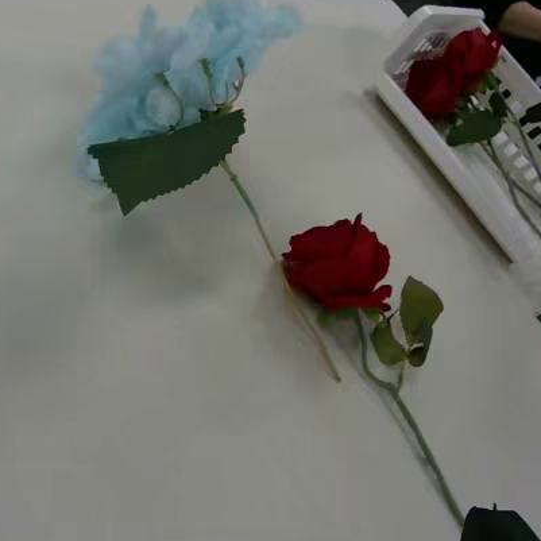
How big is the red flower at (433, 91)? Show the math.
Real size ≈ 8.4 cm
Edges: (433, 58), (433, 118)
Size in the image = 118 - 58 = 60 px
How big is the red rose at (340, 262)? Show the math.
Real size ≈ 7.9 cm
Edges: (287, 265), (389, 261)
Size in the image = √((389 - 287)² + (265 - 261)²) = 102 px
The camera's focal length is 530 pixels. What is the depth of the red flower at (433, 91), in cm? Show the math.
Depth = focal length × real size / size in the image = 530 × 8.4 / 60 = 74.2 cm
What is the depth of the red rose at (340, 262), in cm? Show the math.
Depth = focal length × real size / size in the image = 530 × 7.9 / 102 = 41.0 cm
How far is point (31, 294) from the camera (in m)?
0.305
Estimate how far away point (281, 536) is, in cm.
31.3
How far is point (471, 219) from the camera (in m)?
0.693
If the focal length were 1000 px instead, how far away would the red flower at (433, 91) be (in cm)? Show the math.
Depth = focal length × real size / size in the image = 1000 × 8.4 / 60 = 140.0 cm
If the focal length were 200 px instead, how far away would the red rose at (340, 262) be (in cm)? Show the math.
Depth = focal length × real size / size in the image = 200 × 7.9 / 102 = 15.5 cm
